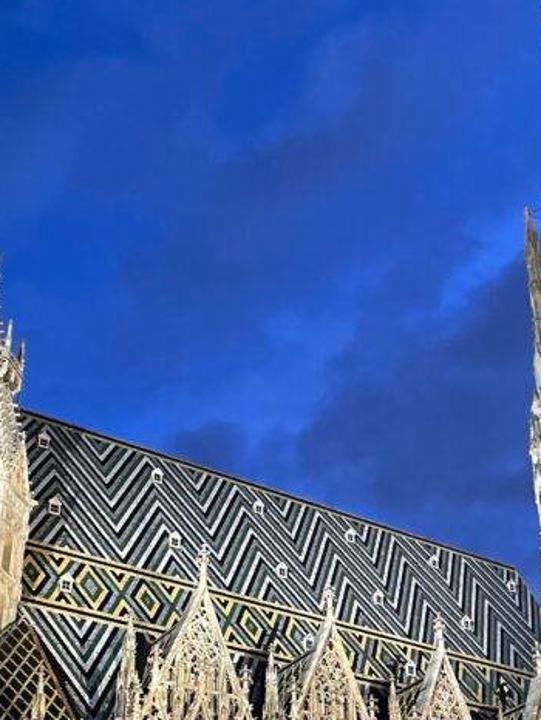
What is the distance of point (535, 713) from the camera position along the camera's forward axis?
49478 millimetres

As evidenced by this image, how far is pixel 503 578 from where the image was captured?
6626cm

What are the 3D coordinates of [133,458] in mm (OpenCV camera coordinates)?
(-6640, 4836, 56606)

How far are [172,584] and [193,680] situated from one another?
27.8 feet

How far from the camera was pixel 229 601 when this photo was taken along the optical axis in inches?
1949

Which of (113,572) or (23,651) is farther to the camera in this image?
(113,572)

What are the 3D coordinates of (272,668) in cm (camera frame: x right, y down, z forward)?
(4, 1125, 4123)

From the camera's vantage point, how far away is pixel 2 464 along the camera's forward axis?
44.7 metres

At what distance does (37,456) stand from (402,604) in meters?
19.5

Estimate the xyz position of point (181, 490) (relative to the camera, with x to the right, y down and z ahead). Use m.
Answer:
(-4.33, 6.40, 56.32)

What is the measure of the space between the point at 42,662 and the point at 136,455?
20.0 m

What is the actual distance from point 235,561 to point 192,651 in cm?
1136

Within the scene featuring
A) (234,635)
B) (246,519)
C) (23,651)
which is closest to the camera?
(23,651)

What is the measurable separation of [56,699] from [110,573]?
1001cm

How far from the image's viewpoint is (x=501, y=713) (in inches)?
1910

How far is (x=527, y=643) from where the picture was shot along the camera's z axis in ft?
197

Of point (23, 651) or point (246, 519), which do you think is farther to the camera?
point (246, 519)

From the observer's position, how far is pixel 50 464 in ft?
169

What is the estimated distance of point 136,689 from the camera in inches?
1534

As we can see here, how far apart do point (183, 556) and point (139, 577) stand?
3234 millimetres

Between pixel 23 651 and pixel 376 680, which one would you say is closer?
pixel 23 651

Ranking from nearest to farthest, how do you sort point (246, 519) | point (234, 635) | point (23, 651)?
point (23, 651)
point (234, 635)
point (246, 519)

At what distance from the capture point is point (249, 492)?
59.7 metres
